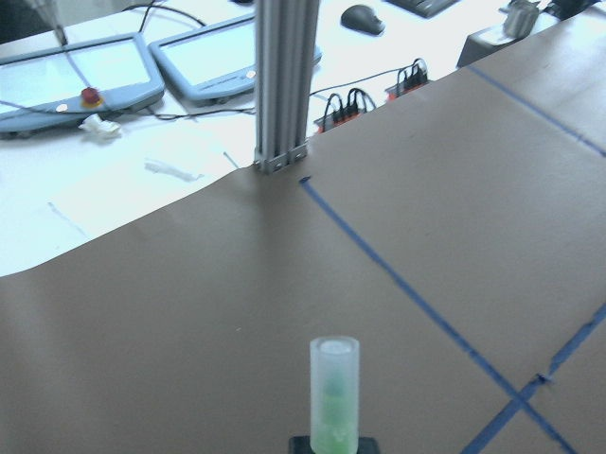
<question>Compute the depth of the spot at (143, 360) in camera coordinates.</question>
<answer>about 16.1 inches</answer>
<question>Is the separation between the spot at (470, 209) and the camera under 11 inches?</question>
<answer>no</answer>
<question>For this image, determine the depth of the spot at (190, 242).</question>
<answer>about 19.6 inches</answer>
<question>Farther one, the spot at (63, 183) or the spot at (588, 218)?</question>
<answer>the spot at (63, 183)</answer>
<question>Check: the spot at (586, 174) nearer than 10 inches to camera?</question>
<answer>no</answer>
